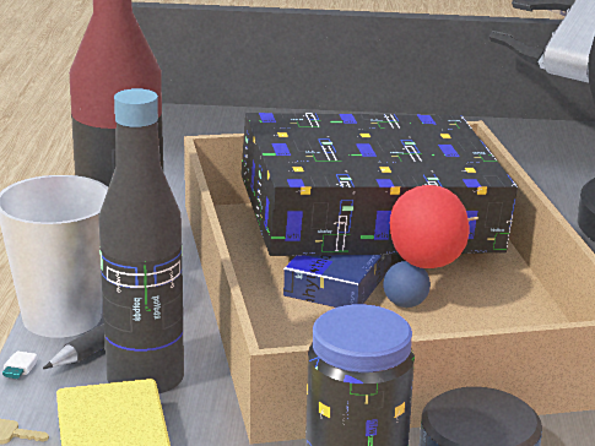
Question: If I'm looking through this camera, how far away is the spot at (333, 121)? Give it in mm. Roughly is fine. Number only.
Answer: 1248

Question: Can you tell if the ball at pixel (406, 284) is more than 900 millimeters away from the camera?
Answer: Yes

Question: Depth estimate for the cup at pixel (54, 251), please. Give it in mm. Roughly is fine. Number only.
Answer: 1031

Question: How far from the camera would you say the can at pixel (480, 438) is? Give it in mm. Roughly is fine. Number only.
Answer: 903

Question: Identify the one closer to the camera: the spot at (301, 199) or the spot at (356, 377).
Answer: spot at (356, 377)

